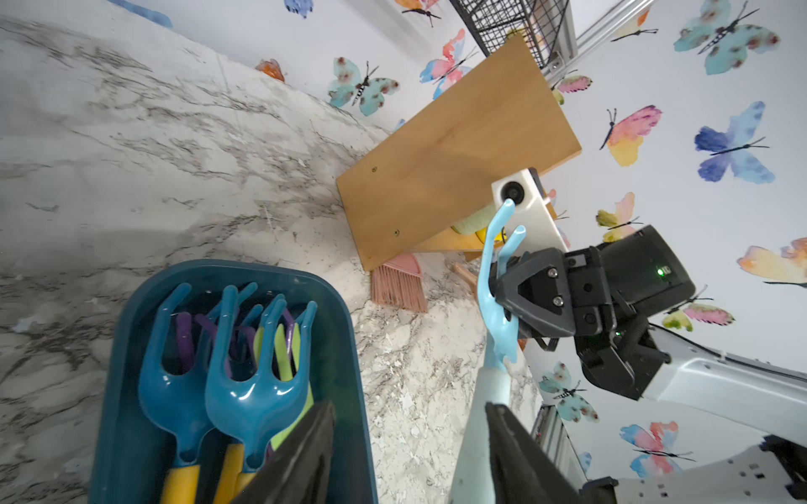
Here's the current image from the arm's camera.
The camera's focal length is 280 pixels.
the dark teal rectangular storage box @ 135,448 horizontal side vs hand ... Left.
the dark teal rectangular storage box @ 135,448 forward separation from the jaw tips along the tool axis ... 0.048 m.
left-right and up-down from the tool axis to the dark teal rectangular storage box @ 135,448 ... Left: 0.175 m, down: 0.097 m.
